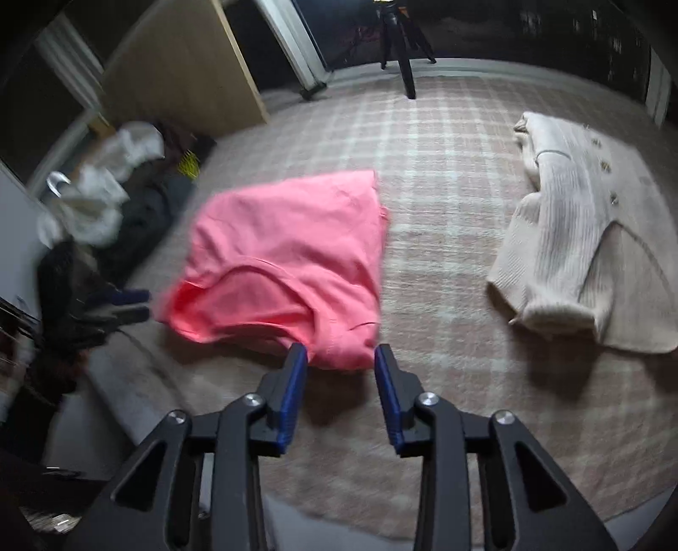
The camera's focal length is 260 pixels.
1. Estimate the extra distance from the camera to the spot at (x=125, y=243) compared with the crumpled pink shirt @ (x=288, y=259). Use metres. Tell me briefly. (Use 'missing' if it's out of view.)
Around 0.108 meters, I think.
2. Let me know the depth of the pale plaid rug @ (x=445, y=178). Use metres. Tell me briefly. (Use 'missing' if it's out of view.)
About 0.304 meters.
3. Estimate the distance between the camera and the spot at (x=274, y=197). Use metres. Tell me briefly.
Somewhere near 0.333 meters.
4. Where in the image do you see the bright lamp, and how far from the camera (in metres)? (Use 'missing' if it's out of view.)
missing
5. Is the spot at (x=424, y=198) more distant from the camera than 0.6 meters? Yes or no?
No
